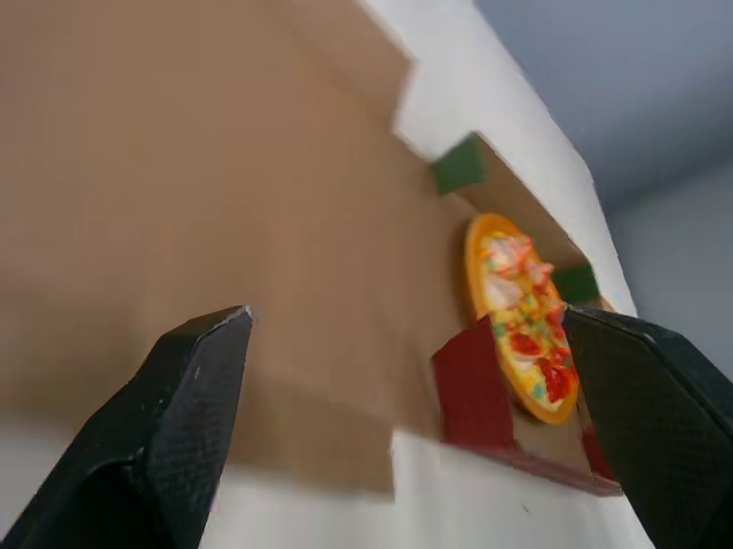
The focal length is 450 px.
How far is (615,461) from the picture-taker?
8.2 centimetres

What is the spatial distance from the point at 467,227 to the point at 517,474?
19.4cm

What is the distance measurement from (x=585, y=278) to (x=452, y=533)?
304 millimetres

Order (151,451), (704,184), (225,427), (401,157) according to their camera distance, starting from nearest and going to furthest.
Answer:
(151,451) < (225,427) < (401,157) < (704,184)

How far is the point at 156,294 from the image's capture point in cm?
15.2

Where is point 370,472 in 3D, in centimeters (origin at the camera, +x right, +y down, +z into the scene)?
(0.2, 8.4, 19.4)

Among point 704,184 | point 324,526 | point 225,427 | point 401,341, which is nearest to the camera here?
point 225,427

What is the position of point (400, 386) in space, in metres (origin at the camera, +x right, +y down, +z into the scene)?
(0.017, 0.055, 0.230)

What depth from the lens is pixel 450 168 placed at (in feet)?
1.116

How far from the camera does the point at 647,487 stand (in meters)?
0.073

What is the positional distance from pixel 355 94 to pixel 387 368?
0.194 meters

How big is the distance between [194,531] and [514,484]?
0.265 metres

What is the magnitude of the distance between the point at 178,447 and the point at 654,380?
7.2 cm

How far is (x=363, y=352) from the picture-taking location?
0.716 ft

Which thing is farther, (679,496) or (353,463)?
(353,463)

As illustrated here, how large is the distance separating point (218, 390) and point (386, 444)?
14.5 centimetres

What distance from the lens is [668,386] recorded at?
0.067 meters

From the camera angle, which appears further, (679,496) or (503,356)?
(503,356)

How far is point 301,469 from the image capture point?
0.166m

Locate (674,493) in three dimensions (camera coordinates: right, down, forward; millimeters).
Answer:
(46, 32, 67)

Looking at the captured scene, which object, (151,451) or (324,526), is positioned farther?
(324,526)

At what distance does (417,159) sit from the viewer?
14.01 inches

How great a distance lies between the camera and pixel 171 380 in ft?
0.211
